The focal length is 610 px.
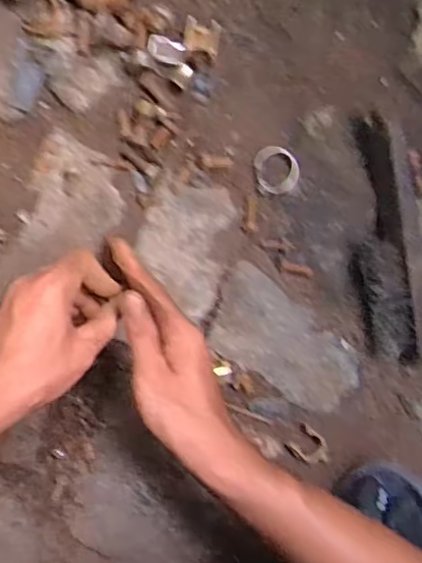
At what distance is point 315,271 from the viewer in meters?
0.583

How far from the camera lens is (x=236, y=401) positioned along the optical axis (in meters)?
0.580

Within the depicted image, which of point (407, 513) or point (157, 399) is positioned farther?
point (407, 513)

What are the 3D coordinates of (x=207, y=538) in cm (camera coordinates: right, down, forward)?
(-0.3, 23.9, 56.4)

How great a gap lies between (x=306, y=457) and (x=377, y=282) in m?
0.176

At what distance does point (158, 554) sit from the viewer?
0.567 meters

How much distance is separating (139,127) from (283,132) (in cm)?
13.3

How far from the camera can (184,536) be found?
56.4 centimetres

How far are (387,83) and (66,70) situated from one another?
0.994 ft

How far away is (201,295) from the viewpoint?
573 mm

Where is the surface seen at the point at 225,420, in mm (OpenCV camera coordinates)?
(9, 91, 400)

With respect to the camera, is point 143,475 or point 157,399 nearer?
point 157,399

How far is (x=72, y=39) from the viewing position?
55.3 centimetres

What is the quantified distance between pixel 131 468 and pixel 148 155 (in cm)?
28.9

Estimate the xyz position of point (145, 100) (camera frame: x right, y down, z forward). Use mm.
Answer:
(-60, -166, 562)

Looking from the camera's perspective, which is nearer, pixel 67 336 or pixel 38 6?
pixel 67 336

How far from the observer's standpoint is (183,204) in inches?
22.39

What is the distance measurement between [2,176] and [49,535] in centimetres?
33.7

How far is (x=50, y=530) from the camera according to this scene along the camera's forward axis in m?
0.562

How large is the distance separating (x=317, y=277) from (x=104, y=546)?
0.322 meters

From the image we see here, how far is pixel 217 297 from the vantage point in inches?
22.60
